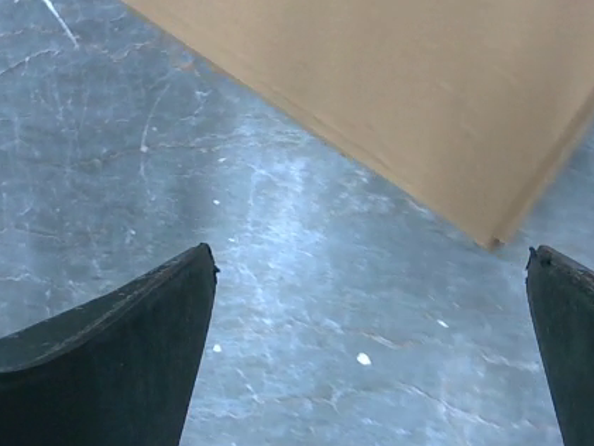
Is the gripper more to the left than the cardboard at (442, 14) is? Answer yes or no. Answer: yes
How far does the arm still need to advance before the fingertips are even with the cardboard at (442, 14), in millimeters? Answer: That'd be 149 mm.
